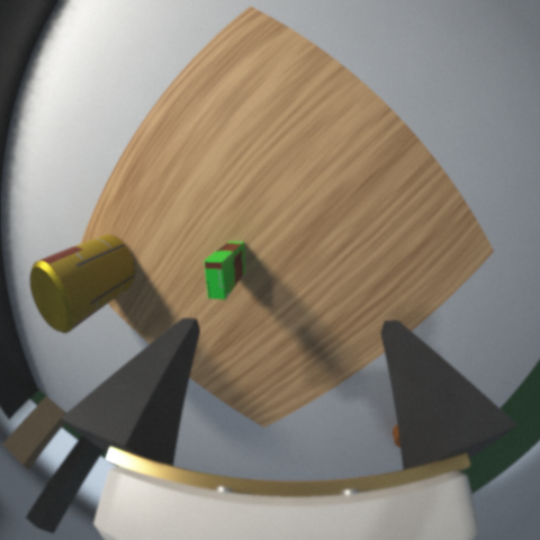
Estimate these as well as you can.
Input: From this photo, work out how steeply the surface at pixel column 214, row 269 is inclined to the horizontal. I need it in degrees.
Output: 0°
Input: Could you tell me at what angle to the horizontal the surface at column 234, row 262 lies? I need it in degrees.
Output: 90°
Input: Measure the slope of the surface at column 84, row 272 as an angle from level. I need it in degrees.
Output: 90°
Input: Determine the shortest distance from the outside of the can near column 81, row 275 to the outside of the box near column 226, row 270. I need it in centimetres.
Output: 12 centimeters
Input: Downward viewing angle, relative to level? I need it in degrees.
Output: 69°
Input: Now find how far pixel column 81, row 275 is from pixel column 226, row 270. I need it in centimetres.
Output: 14 centimeters
